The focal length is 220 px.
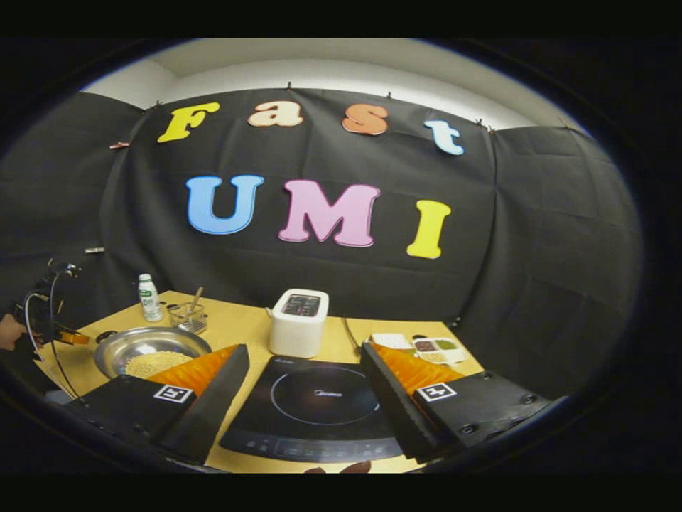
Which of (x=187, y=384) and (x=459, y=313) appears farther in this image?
(x=459, y=313)

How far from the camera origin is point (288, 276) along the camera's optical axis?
0.800 m

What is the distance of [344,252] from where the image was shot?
2.615ft

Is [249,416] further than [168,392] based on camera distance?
Yes

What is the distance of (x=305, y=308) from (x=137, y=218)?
2.866 ft

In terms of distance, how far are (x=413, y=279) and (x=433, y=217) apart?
29.7 cm

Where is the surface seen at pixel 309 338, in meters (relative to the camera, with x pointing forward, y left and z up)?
(0.432, 0.064, -0.203)

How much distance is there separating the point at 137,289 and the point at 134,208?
0.481 meters

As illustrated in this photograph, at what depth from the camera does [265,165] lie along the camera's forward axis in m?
0.708

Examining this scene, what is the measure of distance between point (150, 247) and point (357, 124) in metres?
1.071

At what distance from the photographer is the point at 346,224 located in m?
0.777

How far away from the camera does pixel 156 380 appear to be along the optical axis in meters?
0.055

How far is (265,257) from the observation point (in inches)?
30.68

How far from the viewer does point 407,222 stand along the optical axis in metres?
0.791

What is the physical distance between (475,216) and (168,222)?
1365 millimetres

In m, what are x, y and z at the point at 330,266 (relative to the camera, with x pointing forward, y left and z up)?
(0.804, 0.038, -0.043)

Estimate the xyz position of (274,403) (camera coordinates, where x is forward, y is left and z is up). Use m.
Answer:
(0.260, 0.098, -0.277)

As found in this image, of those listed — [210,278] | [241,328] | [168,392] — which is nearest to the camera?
[168,392]

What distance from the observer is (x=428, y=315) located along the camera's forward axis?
0.889 metres

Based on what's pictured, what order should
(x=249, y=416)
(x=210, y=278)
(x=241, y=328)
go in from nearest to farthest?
(x=249, y=416) < (x=241, y=328) < (x=210, y=278)

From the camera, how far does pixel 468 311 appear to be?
87.4 centimetres

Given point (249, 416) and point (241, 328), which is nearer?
point (249, 416)

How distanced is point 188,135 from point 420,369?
1077mm
